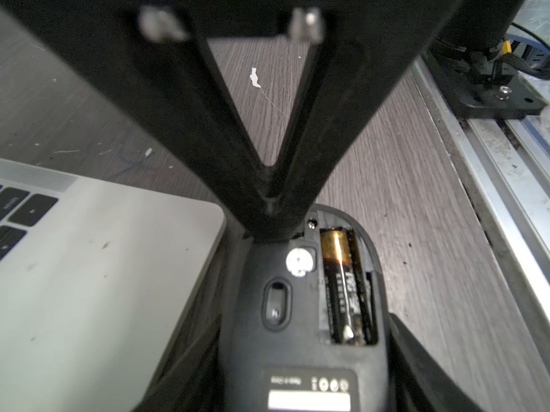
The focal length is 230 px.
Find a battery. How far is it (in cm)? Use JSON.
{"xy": [346, 319], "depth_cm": 7.4}
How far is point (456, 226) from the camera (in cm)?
13.1
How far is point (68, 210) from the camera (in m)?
0.122
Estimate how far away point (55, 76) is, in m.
0.204
